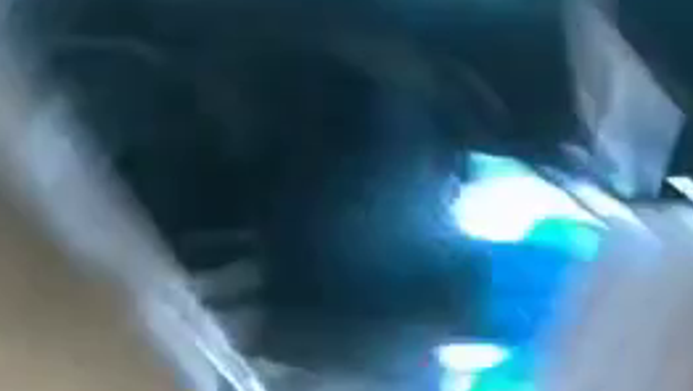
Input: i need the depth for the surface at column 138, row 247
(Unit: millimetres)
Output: Somewhere near 117 millimetres.
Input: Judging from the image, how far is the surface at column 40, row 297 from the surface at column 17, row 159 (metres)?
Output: Best guess: 0.019 metres.
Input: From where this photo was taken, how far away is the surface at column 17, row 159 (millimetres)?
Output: Roughly 100 millimetres.
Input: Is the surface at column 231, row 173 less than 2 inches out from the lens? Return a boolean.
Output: False
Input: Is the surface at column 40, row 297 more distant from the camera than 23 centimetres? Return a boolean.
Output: False
